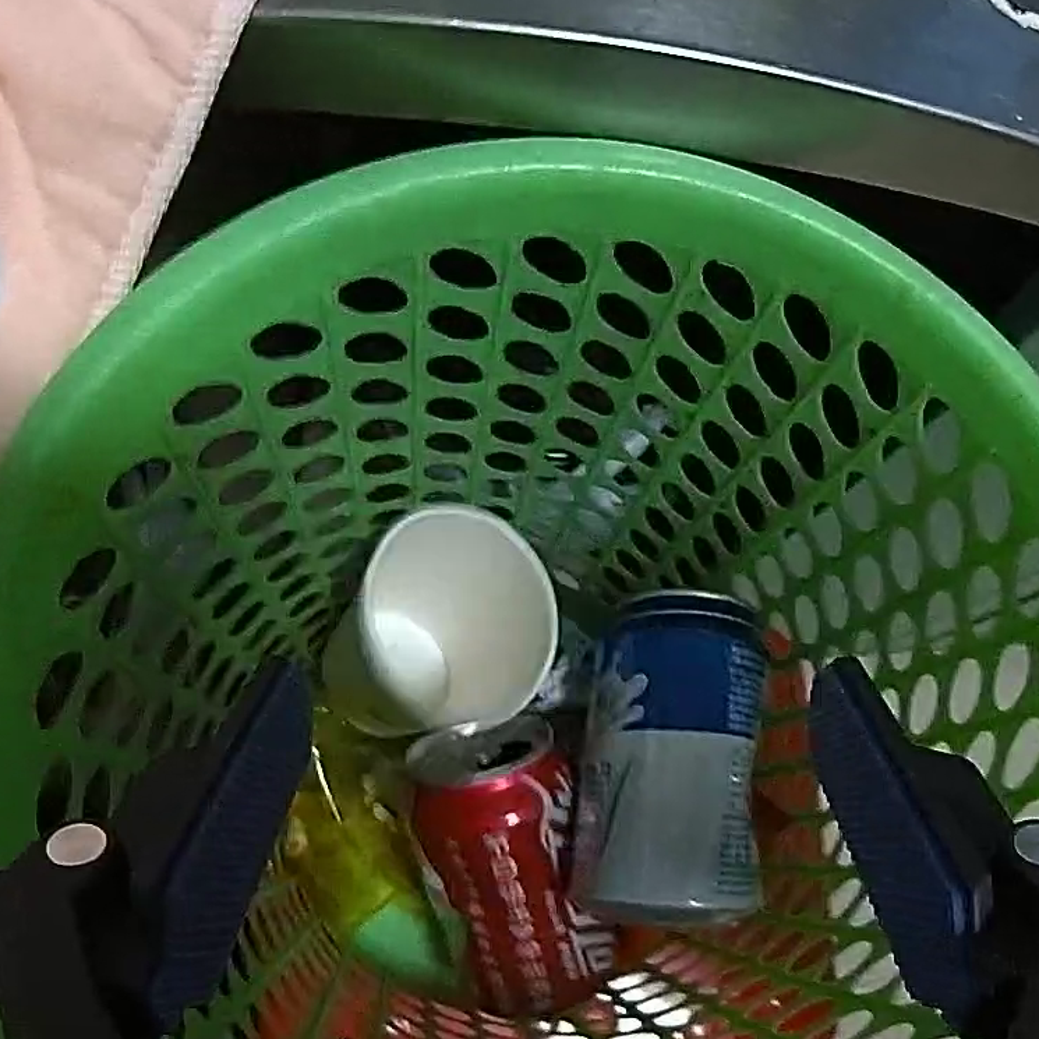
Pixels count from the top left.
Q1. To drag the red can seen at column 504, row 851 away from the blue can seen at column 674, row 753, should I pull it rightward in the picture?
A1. no

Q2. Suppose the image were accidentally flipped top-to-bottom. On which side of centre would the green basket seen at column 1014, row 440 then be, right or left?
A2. right

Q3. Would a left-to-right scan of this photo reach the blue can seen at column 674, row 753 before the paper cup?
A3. no

